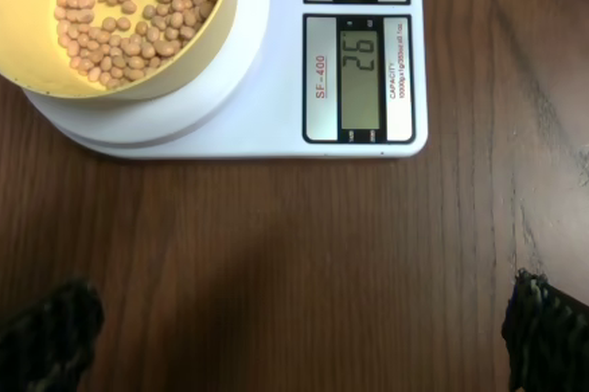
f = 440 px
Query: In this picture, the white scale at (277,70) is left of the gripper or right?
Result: left
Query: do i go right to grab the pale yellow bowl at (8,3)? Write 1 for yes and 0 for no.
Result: 0
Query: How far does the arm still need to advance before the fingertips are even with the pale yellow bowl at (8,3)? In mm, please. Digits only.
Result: 135
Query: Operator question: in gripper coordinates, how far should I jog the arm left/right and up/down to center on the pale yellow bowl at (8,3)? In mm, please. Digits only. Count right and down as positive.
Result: [-134, -46]
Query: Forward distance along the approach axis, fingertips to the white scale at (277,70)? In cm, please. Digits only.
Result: 14.5
